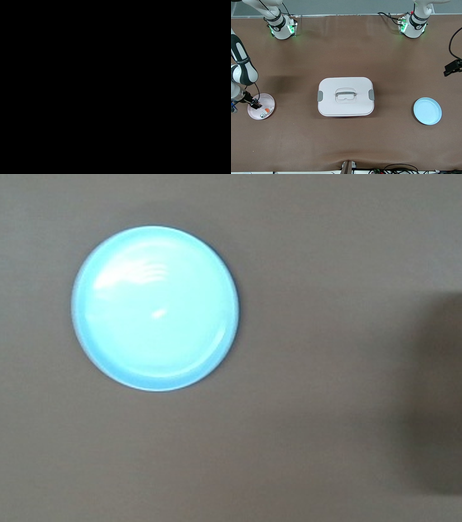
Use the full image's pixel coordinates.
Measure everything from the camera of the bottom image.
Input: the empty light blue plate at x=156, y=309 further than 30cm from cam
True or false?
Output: True
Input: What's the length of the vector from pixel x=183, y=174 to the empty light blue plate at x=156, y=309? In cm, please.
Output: 15.4cm
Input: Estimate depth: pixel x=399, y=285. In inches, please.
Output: 22.9in
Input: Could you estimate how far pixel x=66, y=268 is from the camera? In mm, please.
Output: 583mm
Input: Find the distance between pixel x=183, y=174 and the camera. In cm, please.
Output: 57.2cm
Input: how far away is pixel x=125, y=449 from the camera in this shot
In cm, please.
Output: 60.4cm
